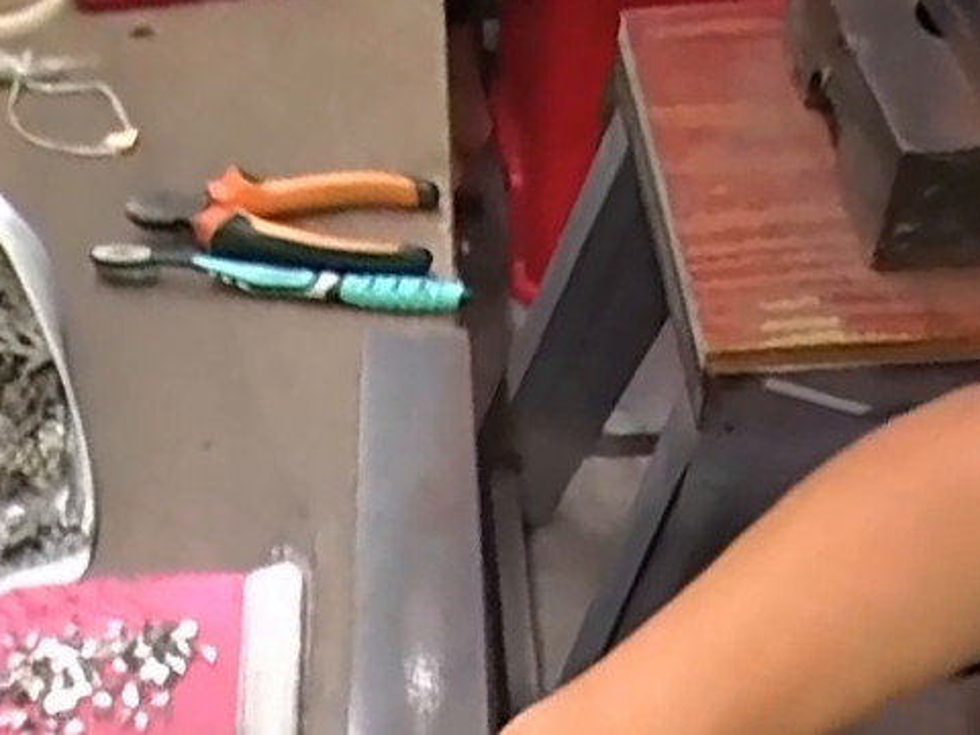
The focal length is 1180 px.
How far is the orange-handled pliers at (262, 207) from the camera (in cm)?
59.3
